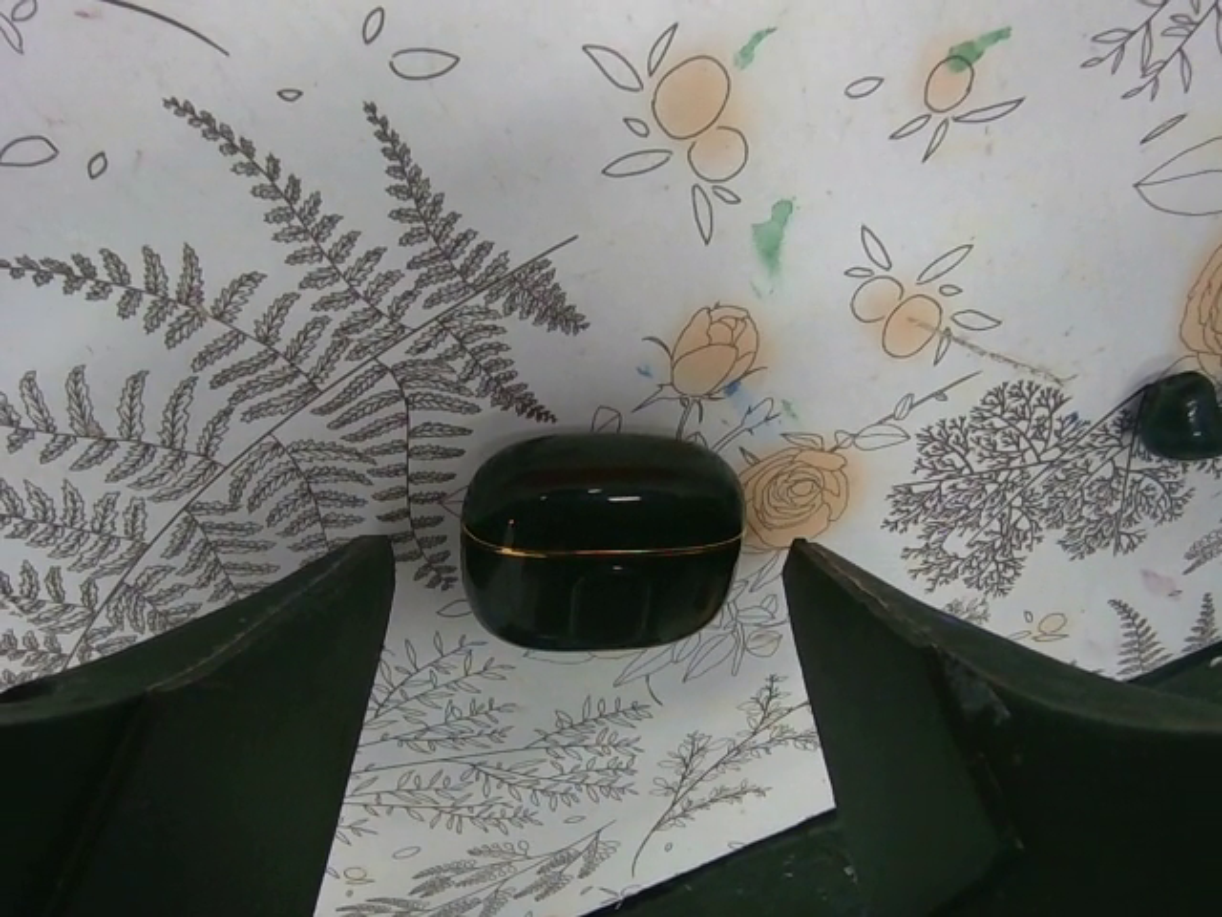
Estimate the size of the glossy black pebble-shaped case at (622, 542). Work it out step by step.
Actual size ≈ 5.1 cm
Opposite edges: (463, 542), (739, 542)
Apparent size = 739 - 463 = 276 px
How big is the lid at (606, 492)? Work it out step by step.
Actual size ≈ 5.0 cm
Opposite edges: (466, 492), (741, 492)
Apparent size = 741 - 466 = 275 px
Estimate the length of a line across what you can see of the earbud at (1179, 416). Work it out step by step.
Actual size ≈ 1.8 cm
Opposite edges: (1179, 373), (1179, 459)
Apparent size = 459 - 373 = 86 px
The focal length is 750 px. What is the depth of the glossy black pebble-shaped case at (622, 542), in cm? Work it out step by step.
Distance = focal length × actual size / apparent size = 750 × 5.1 / 276 = 13.9 cm
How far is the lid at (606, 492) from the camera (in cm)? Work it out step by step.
Distance = focal length × actual size / apparent size = 750 × 5.0 / 275 = 13.6 cm
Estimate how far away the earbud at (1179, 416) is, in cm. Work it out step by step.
Distance = focal length × actual size / apparent size = 750 × 1.8 / 86 = 15.7 cm
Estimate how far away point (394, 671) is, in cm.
17.1
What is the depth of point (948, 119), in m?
0.12
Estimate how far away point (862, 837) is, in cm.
10.8
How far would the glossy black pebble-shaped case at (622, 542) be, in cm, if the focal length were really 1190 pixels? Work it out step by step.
Distance = focal length × actual size / apparent size = 1190 × 5.1 / 276 = 22.0 cm
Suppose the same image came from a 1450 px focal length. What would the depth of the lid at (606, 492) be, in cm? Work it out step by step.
Distance = focal length × actual size / apparent size = 1450 × 5.0 / 275 = 26.4 cm
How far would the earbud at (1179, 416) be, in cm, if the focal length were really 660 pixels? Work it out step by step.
Distance = focal length × actual size / apparent size = 660 × 1.8 / 86 = 13.8 cm
